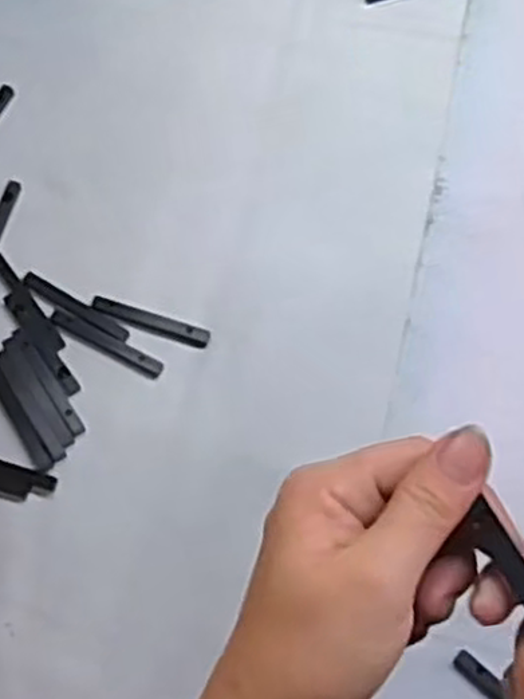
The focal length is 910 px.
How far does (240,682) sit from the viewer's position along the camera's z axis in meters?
0.271

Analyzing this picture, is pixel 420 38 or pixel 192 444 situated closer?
pixel 192 444

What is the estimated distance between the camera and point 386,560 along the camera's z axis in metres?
0.269

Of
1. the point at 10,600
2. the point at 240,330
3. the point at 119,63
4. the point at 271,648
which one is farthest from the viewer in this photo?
the point at 119,63

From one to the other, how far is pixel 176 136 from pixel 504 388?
10.50 inches

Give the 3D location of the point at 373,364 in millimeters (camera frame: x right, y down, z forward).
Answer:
(67, 9, 556)

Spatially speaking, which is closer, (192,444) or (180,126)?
(192,444)

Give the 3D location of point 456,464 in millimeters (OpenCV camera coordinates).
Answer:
(59, 35, 282)

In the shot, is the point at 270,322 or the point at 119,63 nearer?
the point at 270,322

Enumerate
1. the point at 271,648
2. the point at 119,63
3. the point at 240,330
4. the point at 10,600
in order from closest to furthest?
the point at 271,648, the point at 10,600, the point at 240,330, the point at 119,63

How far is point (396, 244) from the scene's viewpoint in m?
0.587

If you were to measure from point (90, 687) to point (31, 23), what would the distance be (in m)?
0.436

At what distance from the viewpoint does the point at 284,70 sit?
0.630 meters

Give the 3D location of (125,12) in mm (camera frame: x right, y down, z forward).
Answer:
(-96, -234, 634)

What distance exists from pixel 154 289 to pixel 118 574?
176 millimetres

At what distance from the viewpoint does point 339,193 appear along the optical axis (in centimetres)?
60.2

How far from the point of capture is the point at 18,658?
1.600 ft

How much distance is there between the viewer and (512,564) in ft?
0.913

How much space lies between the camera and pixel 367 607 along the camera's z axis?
265 millimetres

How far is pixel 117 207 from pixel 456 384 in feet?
0.789

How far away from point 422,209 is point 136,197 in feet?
0.609

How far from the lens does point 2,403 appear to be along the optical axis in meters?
0.531

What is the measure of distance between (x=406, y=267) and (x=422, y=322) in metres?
0.038
